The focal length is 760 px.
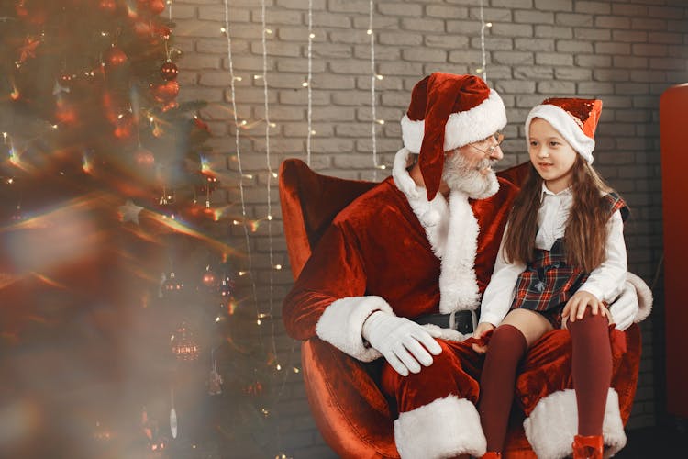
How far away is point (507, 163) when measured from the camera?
359 cm

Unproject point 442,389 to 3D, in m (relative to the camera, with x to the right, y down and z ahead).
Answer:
(0.25, 0.41, 1.95)

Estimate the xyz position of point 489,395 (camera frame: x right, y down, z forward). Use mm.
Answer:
(387, 441, 2018)

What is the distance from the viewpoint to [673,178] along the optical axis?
3430 mm

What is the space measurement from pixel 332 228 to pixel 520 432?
0.84 m

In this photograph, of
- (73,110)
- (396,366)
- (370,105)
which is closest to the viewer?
(396,366)

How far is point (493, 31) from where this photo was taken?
141 inches

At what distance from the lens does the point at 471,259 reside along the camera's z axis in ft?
7.97

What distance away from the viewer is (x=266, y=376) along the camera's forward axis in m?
2.84

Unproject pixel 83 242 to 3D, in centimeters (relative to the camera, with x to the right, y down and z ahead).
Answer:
(-90, 5, 261)

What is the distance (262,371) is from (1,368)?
35.5 inches

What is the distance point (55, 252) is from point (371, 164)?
1439 millimetres

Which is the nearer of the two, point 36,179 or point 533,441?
point 533,441

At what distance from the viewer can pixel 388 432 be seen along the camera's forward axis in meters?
2.11

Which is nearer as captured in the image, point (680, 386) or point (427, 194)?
point (427, 194)

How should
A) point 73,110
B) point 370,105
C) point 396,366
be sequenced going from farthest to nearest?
point 370,105
point 73,110
point 396,366

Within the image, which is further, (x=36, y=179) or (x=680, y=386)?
(x=680, y=386)

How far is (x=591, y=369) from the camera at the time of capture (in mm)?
1979

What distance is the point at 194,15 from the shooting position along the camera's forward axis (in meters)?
3.18

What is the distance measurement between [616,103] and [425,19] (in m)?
1.10

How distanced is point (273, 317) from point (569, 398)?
1576 millimetres

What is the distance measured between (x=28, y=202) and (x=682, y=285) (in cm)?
276

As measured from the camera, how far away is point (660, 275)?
152 inches
